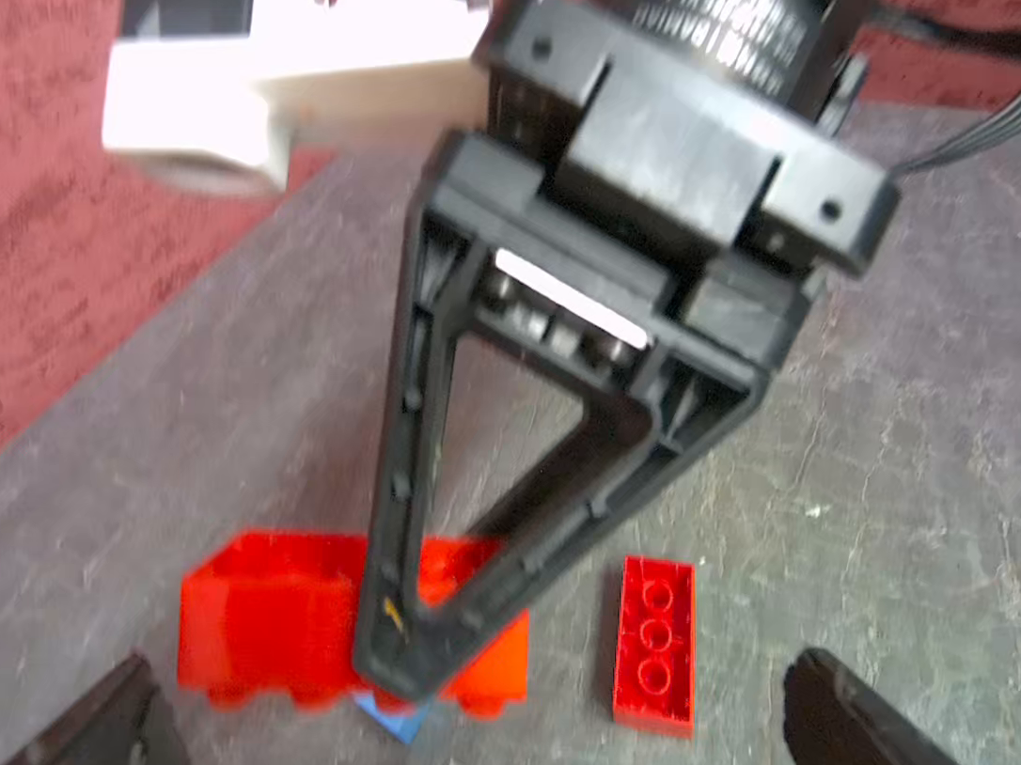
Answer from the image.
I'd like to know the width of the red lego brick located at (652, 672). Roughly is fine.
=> Roughly 3 centimetres.
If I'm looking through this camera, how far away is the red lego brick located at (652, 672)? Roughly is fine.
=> Estimated at 27 centimetres.
